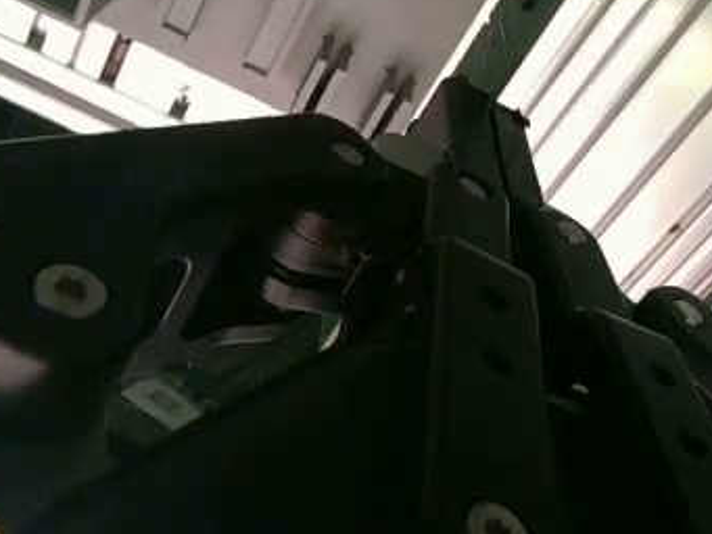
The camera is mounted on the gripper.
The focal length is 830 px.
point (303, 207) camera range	108 millimetres
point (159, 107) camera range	448 millimetres
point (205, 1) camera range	399 millimetres
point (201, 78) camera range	436 millimetres
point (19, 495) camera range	72 millimetres
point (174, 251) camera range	97 millimetres
